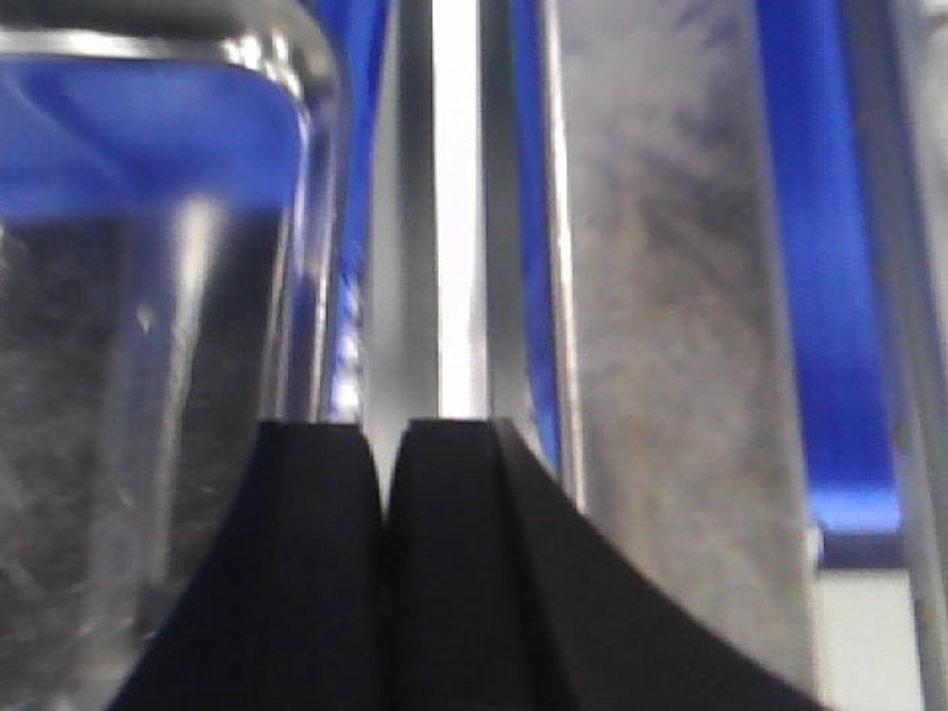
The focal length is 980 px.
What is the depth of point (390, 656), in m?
0.076
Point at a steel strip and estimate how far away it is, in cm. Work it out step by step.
Location: (646, 236)
Edges: (571, 246), (775, 228)
Span in the image = √((775 − 571)² + (246 − 228)²) = 205 px
Actual span ≈ 3.9 cm
Depth = focal length × actual span / span in the image = 980 × 3.9 / 205 = 18.6 cm
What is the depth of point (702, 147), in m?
0.198
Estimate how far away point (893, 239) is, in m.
0.218
